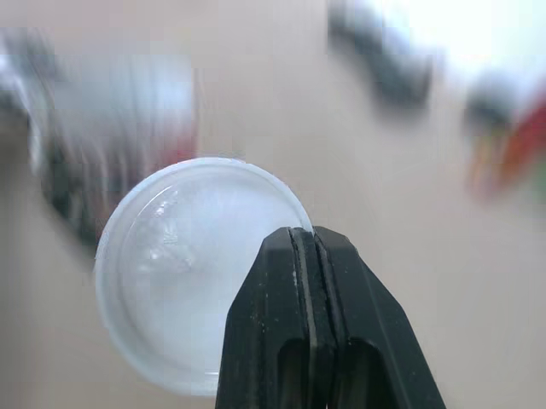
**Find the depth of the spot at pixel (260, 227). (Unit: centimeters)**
~11.3 cm.

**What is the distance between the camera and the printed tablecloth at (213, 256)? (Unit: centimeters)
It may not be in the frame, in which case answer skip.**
skip

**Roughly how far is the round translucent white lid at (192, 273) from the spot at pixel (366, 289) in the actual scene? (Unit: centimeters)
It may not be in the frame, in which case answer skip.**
~6.3 cm.

